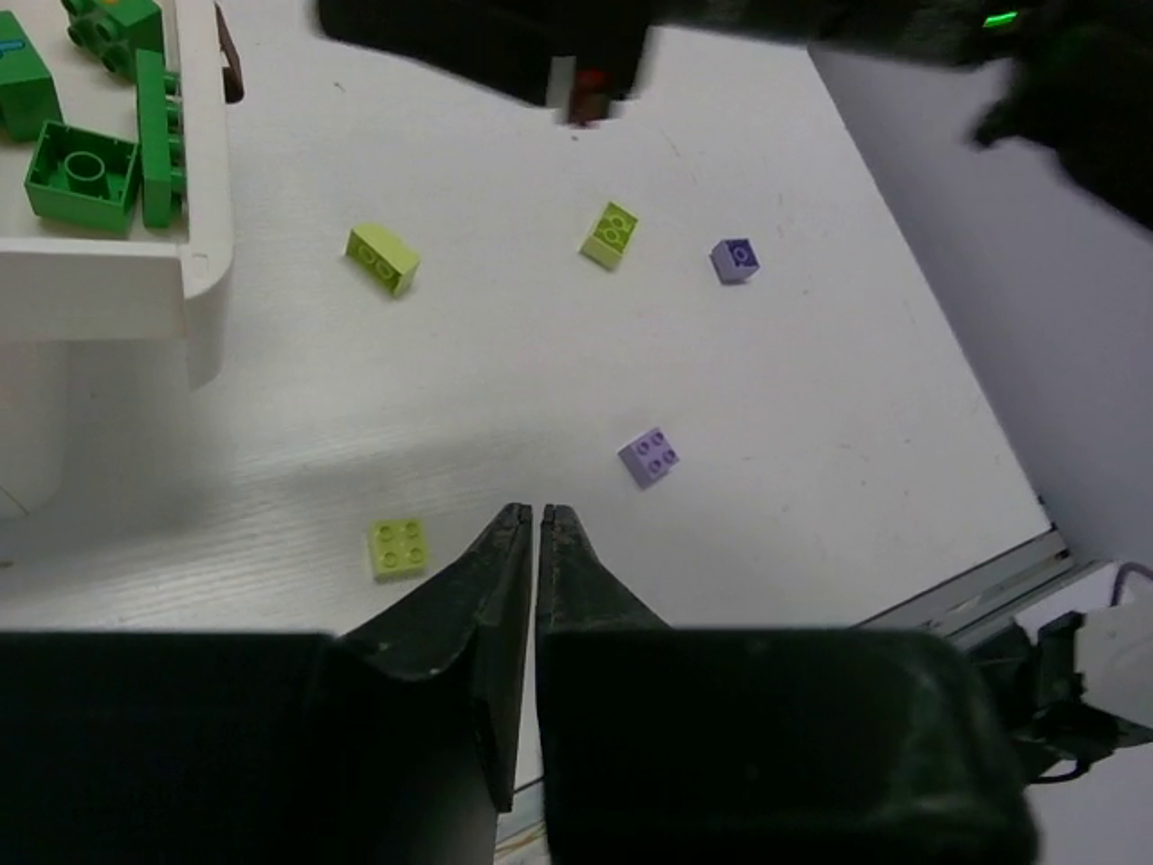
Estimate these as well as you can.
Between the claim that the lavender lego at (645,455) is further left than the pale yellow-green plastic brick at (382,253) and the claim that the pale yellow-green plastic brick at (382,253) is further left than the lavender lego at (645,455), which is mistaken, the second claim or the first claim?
The first claim
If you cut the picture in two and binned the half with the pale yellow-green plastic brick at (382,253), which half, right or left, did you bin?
Left
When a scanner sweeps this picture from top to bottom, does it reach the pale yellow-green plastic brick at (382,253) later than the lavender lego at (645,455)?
No
